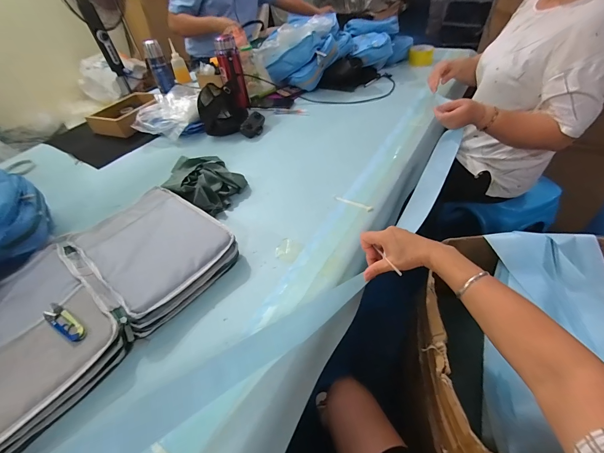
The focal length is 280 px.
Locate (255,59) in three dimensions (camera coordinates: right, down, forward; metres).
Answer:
(-0.176, -0.636, 1.079)

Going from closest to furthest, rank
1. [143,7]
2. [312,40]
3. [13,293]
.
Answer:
[13,293] < [312,40] < [143,7]

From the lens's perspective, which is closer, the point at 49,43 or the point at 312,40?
the point at 312,40

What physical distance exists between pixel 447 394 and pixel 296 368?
0.23 m

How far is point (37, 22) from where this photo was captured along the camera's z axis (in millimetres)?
1656

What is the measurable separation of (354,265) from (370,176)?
0.865ft

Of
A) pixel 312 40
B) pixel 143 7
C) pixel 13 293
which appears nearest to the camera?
pixel 13 293

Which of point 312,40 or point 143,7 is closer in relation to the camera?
point 312,40

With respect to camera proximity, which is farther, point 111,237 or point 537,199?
point 537,199

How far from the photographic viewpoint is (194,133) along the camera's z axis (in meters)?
0.92

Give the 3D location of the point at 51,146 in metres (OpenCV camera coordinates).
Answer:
(-0.845, -0.269, 0.956)

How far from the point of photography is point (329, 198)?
2.225 feet

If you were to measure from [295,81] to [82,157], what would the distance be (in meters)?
0.78

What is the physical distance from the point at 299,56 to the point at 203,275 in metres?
0.86

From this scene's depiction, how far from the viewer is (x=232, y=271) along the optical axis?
1.841 ft

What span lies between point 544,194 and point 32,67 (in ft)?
8.86

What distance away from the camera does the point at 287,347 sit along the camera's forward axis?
0.46m

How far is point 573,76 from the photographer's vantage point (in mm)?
627

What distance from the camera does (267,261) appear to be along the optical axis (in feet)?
1.88

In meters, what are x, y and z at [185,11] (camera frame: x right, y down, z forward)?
(-0.565, -1.044, 1.376)

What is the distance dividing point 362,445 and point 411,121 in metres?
0.84

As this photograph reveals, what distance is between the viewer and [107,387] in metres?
0.41

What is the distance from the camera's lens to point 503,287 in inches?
14.93
